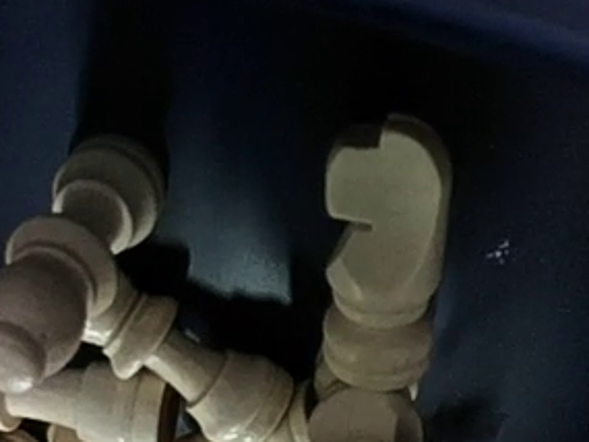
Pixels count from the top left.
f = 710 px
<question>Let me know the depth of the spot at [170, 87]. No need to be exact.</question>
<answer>Its depth is about 10 cm.</answer>
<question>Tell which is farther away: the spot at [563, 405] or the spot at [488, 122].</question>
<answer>The more distant is the spot at [563, 405].</answer>
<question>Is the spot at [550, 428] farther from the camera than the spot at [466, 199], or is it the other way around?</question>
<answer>The spot at [550, 428] is the farther one.</answer>
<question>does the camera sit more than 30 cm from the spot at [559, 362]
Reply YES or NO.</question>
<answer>NO</answer>
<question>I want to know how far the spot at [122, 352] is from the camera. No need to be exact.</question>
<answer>I'd say 11 cm.</answer>
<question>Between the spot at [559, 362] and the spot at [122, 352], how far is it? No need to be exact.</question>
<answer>About 7 cm.</answer>
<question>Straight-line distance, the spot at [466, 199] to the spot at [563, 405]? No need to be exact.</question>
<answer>5 cm or so.</answer>
